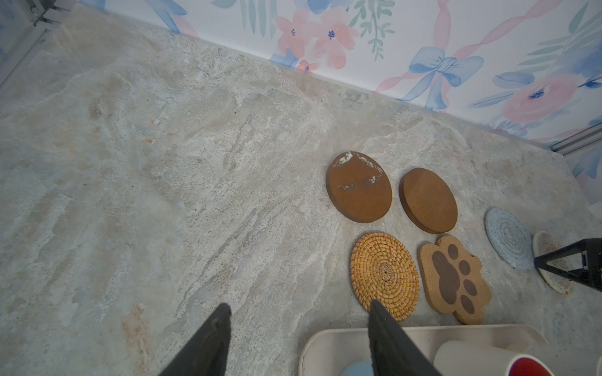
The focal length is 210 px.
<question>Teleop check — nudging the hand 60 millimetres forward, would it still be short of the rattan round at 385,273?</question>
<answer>yes</answer>
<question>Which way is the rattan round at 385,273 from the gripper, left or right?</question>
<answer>right</answer>
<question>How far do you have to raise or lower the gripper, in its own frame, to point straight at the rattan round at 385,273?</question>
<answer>down: 133 millimetres</answer>
